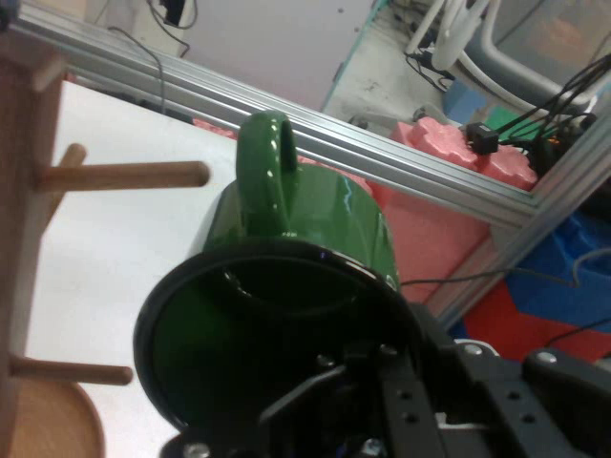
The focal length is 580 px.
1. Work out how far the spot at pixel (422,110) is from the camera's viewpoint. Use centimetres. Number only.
266.8
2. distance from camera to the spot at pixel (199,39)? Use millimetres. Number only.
1144
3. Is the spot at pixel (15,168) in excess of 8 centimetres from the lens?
yes
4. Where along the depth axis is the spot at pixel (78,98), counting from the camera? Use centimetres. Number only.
70.5
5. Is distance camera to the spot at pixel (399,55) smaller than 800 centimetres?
yes
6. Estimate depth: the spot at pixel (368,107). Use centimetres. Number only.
272.1
